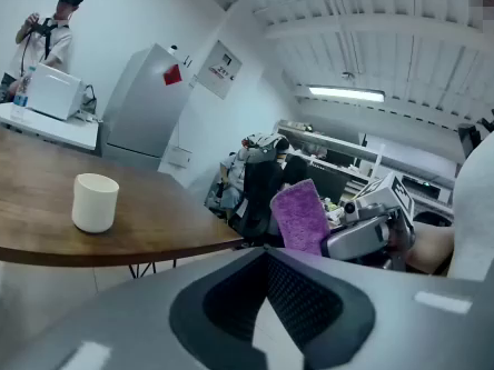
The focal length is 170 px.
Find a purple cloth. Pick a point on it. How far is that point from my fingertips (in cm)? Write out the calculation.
Where the fingertips would meet: pixel (274, 242), depth ≈ 11.0 cm
Purple cloth: pixel (297, 209), depth ≈ 16.5 cm
Forward = object depth - fingertip depth = 16.5 - 11.0 = 5.5 cm
Right of the fingertips ≈ 2.8 cm
Down from the fingertips ≈ -0.9 cm
Distance = √(forward² + right² + down²) = √(5.5² + 2.8² + (-0.9)²) = 6.2 cm
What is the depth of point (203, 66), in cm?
174.7
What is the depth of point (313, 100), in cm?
373.9
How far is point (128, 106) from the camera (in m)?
1.037
